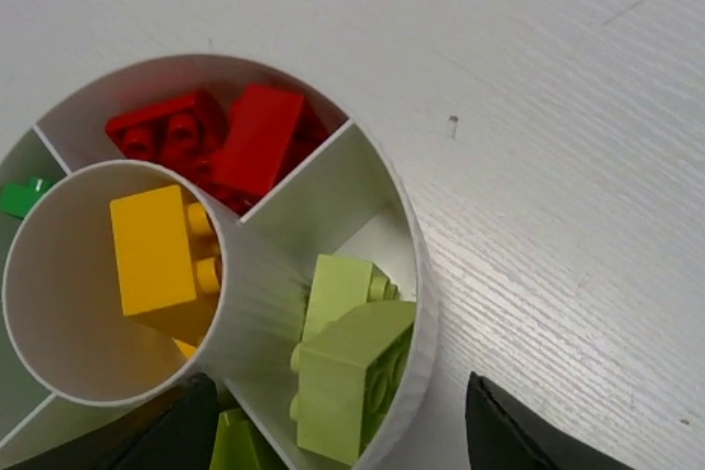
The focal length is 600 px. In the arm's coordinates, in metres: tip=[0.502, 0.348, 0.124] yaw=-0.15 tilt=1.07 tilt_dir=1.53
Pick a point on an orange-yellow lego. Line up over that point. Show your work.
Orange-yellow lego: pixel (164, 248)
Spot straight below the gripper: (340, 390)
Offset right in the picture ≈ -0.041 m
Offset up in the picture ≈ 0.033 m
Picture right, in the arm's axes = (cos(yaw), sin(yaw)) = (cos(-0.15), sin(-0.15)) = (0.989, -0.149)
Picture up, in the arm's axes = (-sin(yaw), cos(yaw)) = (0.149, 0.989)
Move = offset right · picture right + offset up · picture up = -0.041 · (0.989, -0.149) + 0.033 · (0.149, 0.989) = (-0.036, 0.039) m
Target = tip + move = (0.502, 0.348) + (-0.036, 0.039) = (0.466, 0.387) m
Distance to move = √((-0.036)² + 0.039²) = 0.053 m
Lined up to begin with (within 0.02 m)? 0.053 ≥ 0.02, so no
